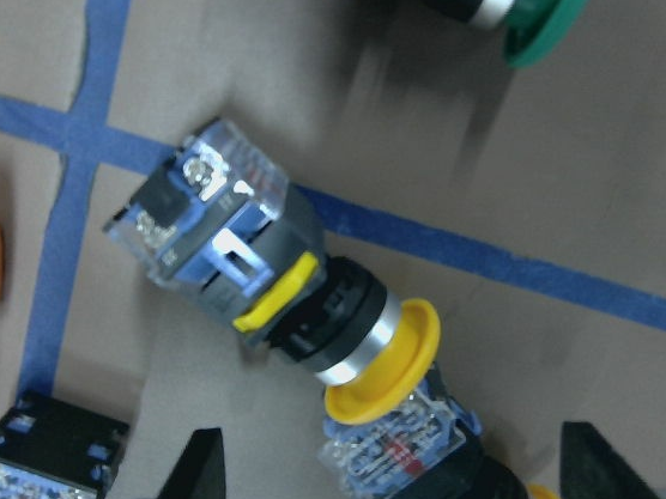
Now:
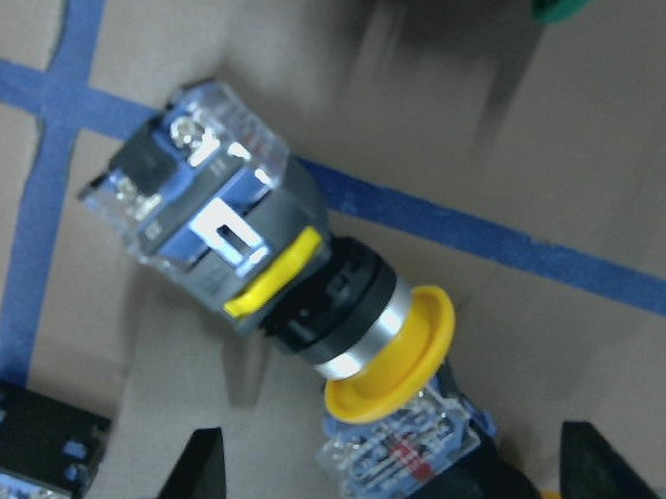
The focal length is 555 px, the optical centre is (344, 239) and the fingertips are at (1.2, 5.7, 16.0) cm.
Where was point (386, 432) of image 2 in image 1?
[380, 432]
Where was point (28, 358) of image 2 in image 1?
[53, 369]
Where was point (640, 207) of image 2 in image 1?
[610, 224]
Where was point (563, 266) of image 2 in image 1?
[541, 278]
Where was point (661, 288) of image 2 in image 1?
[633, 297]
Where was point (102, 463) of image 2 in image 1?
[121, 464]
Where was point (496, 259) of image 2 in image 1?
[479, 273]
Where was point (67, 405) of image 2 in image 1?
[89, 411]
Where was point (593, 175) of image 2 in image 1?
[566, 196]
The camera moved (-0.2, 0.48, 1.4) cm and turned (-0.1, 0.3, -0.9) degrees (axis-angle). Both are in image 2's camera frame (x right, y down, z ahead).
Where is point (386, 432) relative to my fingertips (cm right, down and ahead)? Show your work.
Same point in image 1: (380, 432)
Lens distortion: small
Corrected for the turn = (380, 432) rotated by (0.1, -0.3, 0.9) degrees = (374, 431)
Disparity in x = 374 - 386 = -12 px
Pixels from centre = 374 - 344 = 30 px
Depth = (focal length * move right - pixels from centre * move ahead) / disparity = (555 * (-0.2) - 30 * 1.4) / (-12) = (-111 - 42) / (-12) = -153 / (-12) = 12.8 cm
Right of the camera = (x - centre x) * depth / focal length = (386 - 344) * 12.8 / 555 = 1.0 cm
Down from the camera = (y - centre y) * depth / focal length = (432 - 239) * 12.8 / 555 = 4.5 cm
Offset = (right, down, depth) - fingertips = (1.0, 4.5, 12.8) - (1.2, 5.7, 16.0) = (-0.2, -1.2, -3.2) cm
Would closing now pinch that exact spot? maybe
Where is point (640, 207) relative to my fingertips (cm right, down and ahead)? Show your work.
Same point in image 1: (610, 224)
Lens distortion: small
Corrected for the turn = (610, 224) rotated by (0.1, -0.3, 0.9) degrees = (607, 227)
Disparity in x = 607 - 640 = -33 px
Pixels from centre = 607 - 344 = 263 px
Depth = (focal length * move right - pixels from centre * move ahead) / disparity = (555 * (-0.2) - 263 * 1.4) / (-33) = (-111 - 368.2) / (-33) = -479.2 / (-33) = 14.5 cm
Right of the camera = (x - centre x) * depth / focal length = (640 - 344) * 14.5 / 555 = 7.7 cm
Down from the camera = (y - centre y) * depth / focal length = (207 - 239) * 14.5 / 555 = -0.8 cm
Offset = (right, down, depth) - fingertips = (7.7, -0.8, 14.5) - (1.2, 5.7, 16.0) = (6.5, -6.5, -1.5) cm
Would closing now pinch that exact spot? no
